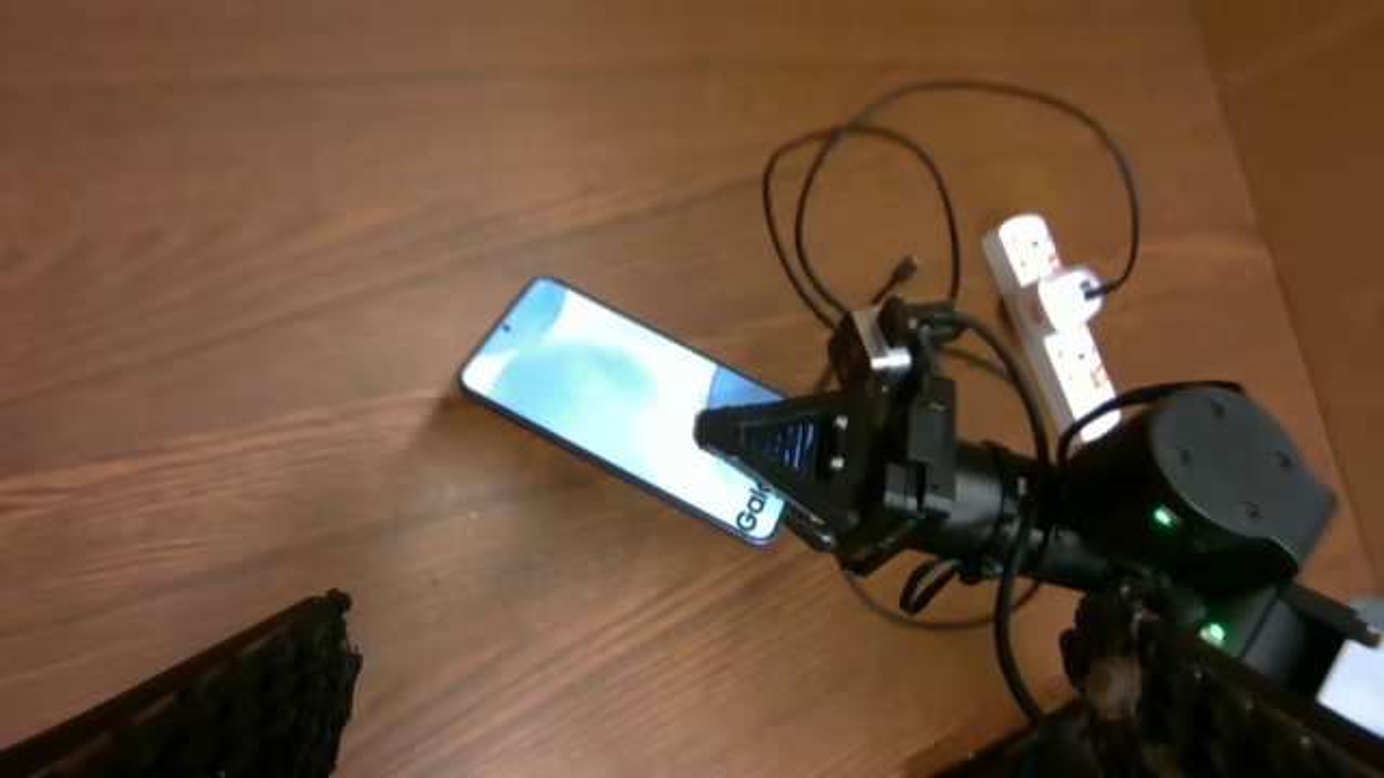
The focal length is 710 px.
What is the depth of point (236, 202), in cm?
41.0
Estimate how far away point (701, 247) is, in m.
0.523
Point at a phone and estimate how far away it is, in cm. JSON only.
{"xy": [589, 377], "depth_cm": 32.6}
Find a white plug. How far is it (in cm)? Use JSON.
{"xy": [1045, 290], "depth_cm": 58.7}
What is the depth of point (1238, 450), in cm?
25.1
